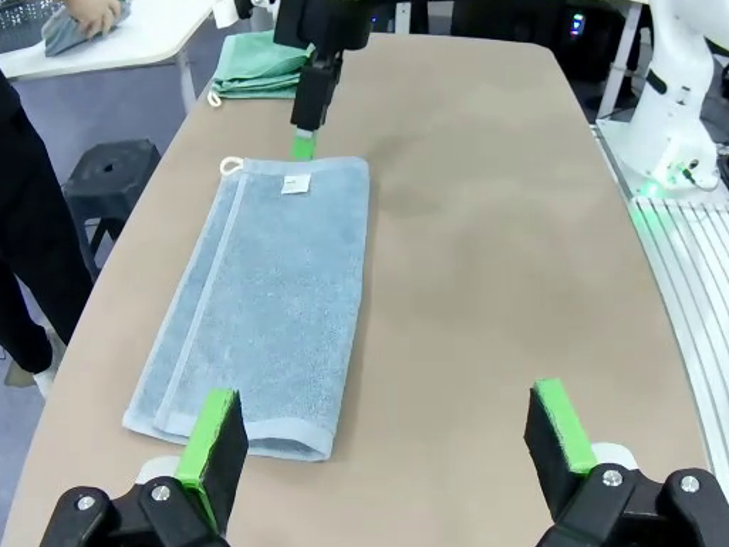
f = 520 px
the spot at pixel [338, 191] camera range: 0.589 m
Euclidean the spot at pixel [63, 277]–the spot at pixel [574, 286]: 0.922 m
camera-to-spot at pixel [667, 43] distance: 0.680 m
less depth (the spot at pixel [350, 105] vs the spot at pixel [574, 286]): The spot at pixel [574, 286]
